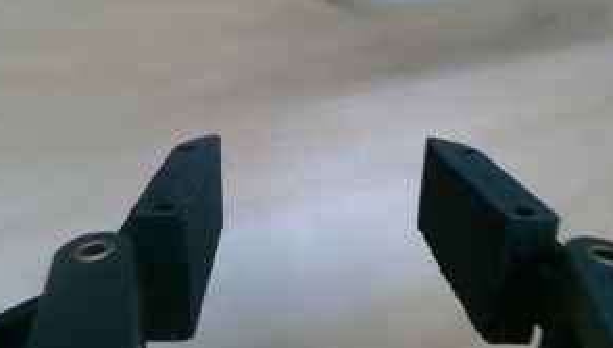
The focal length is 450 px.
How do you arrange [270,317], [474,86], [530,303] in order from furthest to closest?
[474,86], [270,317], [530,303]

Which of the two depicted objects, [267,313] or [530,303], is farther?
[267,313]

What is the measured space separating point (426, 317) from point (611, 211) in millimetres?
98

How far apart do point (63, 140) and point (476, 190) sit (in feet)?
0.476

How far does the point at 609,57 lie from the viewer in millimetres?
263

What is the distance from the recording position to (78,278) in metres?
0.060

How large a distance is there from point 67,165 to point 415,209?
0.128m

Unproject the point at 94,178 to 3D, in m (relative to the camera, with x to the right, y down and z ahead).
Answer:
(-0.075, 0.002, 0.155)

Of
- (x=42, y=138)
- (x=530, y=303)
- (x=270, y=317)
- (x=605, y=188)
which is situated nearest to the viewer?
(x=530, y=303)

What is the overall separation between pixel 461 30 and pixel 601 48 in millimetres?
84

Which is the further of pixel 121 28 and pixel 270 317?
pixel 121 28

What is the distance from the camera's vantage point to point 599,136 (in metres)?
0.217

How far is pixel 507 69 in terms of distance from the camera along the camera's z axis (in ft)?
0.779

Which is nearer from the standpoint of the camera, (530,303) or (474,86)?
(530,303)

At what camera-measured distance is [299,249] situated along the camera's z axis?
0.508 feet

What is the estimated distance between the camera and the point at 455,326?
149 mm

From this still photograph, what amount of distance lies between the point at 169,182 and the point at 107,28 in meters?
0.157

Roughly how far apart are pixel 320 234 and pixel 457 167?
0.257ft

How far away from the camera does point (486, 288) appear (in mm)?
79

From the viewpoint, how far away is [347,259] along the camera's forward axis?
0.156 meters

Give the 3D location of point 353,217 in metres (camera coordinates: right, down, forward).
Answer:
(0.017, 0.016, 0.166)

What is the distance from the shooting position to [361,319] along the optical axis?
0.474ft

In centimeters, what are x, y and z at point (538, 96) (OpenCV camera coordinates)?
(11.4, -3.8, 22.7)
